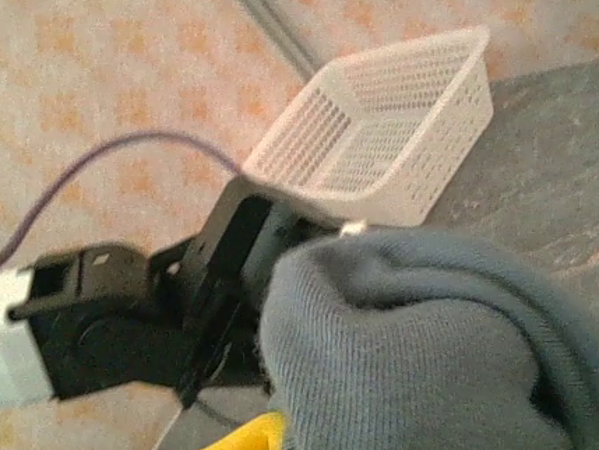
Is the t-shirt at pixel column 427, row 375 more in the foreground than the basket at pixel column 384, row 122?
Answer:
Yes.
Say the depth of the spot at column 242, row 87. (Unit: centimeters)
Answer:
85.5cm.
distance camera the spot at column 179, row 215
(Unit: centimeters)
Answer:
79.9cm.
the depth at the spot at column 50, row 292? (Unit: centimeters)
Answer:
28.9cm.
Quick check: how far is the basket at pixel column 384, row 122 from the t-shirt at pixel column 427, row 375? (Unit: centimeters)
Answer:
81.2cm.
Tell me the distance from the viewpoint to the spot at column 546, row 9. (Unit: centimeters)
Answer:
60.8cm.
